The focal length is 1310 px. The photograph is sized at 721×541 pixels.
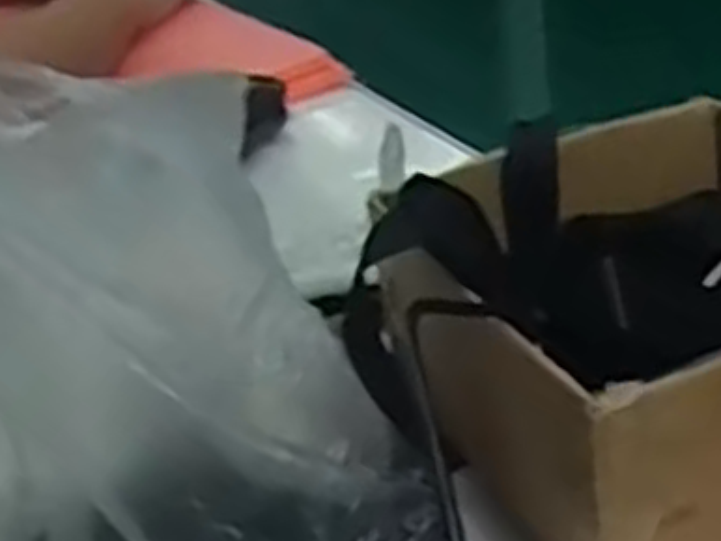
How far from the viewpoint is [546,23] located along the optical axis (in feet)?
5.309

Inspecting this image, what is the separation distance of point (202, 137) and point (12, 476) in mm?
153

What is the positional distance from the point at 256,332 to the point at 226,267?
2.6cm

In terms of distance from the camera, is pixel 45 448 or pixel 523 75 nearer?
pixel 45 448

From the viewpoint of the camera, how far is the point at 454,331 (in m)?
0.527

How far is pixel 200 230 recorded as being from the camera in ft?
1.590

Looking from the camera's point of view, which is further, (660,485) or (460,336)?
(460,336)

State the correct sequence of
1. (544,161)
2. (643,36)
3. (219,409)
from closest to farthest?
(219,409) < (544,161) < (643,36)

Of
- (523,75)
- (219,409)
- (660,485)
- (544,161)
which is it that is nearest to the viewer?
(660,485)

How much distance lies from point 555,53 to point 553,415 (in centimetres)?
122.4

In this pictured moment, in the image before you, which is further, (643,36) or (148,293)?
(643,36)

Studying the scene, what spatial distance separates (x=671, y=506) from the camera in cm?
44.7

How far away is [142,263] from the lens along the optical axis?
0.504 metres

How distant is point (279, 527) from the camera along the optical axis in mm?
482

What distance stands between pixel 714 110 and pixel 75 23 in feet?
2.491

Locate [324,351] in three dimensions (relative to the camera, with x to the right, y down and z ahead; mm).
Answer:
(-14, 31, 498)

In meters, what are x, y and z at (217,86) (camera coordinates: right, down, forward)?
(-0.053, -0.069, 0.502)

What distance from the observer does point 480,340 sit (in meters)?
0.514

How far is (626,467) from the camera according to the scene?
43.2 cm

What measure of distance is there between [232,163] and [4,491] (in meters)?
0.156

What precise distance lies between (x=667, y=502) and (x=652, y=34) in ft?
3.306

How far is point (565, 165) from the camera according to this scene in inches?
23.78

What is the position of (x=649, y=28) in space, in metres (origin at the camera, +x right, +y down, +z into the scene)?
(0.311, -0.260, 1.395)
